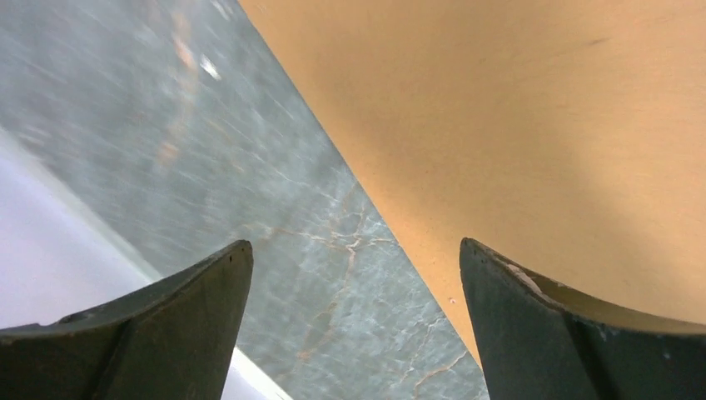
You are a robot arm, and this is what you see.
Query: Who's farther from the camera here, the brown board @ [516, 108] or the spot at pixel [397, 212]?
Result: The spot at pixel [397, 212] sits farther back.
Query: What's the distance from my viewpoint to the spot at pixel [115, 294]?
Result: About 37.0 centimeters.
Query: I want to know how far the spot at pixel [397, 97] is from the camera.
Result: That's 22.6 centimeters.
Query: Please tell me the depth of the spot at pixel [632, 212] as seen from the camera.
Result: The depth is 21.8 centimeters.
